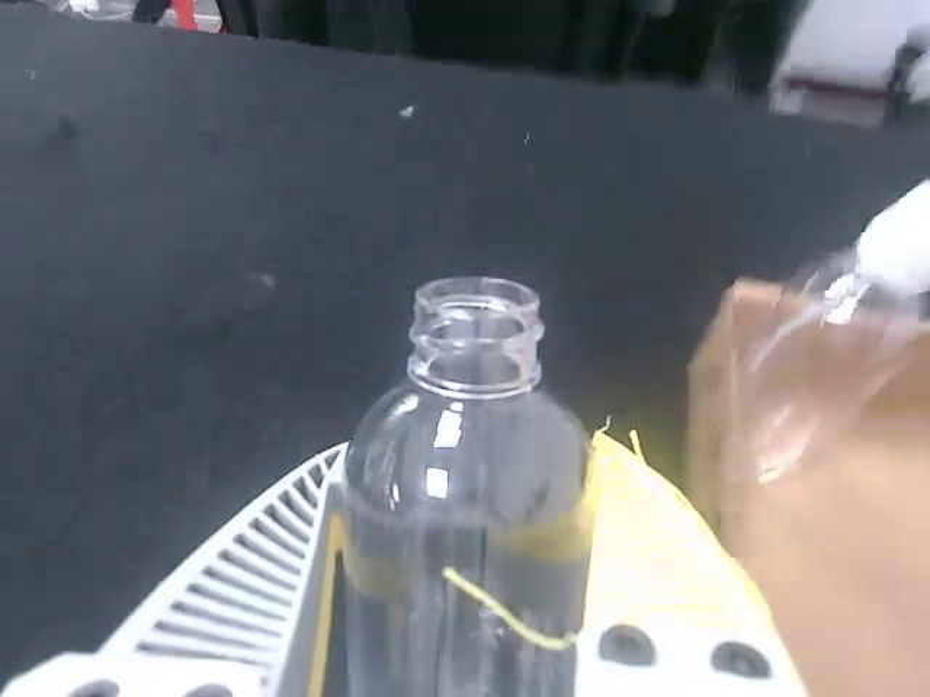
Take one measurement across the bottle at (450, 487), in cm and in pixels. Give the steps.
Actual span ≈ 3.8 cm
Edges: (346, 487), (584, 487)
Span in pixels = 584 - 346 = 238 px
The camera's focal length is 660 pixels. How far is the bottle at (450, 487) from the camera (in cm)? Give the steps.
Depth = focal length × actual span / span in pixels = 660 × 3.8 / 238 = 10.5 cm
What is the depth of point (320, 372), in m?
0.281
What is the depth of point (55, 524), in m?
0.239
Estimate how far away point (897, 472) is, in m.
0.270
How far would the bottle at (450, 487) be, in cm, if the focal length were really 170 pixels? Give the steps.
Depth = focal length × actual span / span in pixels = 170 × 3.8 / 238 = 2.7 cm
